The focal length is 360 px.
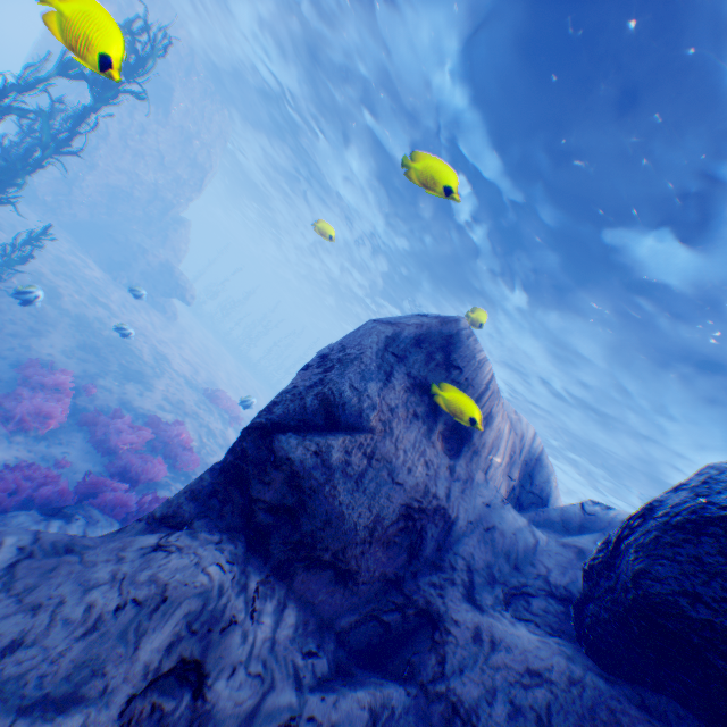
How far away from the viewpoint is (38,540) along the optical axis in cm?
347

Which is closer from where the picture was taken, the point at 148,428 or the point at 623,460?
the point at 148,428

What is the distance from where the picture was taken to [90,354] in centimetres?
1246

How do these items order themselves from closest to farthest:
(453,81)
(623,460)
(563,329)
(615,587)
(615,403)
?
(615,587)
(453,81)
(563,329)
(615,403)
(623,460)

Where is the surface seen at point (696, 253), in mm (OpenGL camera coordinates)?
(7646, 2514, -8336)

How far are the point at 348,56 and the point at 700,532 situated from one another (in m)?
15.3

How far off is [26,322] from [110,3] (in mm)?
18077

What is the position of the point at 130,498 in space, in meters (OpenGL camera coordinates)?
(-4.75, -2.74, -7.39)

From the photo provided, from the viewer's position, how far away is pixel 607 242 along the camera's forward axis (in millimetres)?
9883

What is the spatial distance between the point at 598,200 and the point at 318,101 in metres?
12.3

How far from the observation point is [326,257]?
3231cm

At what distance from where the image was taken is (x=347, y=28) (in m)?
11.4

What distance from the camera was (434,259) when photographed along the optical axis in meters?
17.8

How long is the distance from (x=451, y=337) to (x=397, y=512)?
2.22 meters

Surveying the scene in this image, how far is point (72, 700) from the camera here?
246 centimetres

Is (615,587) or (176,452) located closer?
(615,587)

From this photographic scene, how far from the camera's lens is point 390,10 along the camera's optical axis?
977cm

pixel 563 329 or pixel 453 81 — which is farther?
pixel 563 329

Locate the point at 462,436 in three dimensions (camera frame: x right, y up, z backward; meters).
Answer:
(1.33, -0.98, -4.88)

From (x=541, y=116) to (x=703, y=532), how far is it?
375 inches

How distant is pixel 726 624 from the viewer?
2480 millimetres

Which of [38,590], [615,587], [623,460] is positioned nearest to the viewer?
[38,590]

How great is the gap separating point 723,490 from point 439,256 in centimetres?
1555
